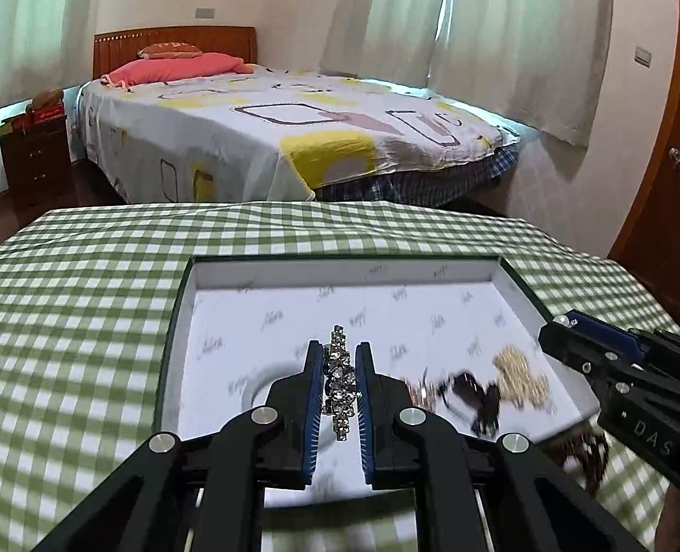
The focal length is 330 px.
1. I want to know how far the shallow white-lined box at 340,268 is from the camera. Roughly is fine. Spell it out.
Thirty-one centimetres.
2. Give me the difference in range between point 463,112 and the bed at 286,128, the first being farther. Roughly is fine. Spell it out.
Eighty-three centimetres.
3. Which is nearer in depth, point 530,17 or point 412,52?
Point 530,17.
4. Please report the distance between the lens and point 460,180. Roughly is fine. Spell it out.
One hundred five centimetres.
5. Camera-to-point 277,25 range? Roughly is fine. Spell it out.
Two hundred two centimetres.
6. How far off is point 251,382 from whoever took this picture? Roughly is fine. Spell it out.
Twenty-two centimetres.
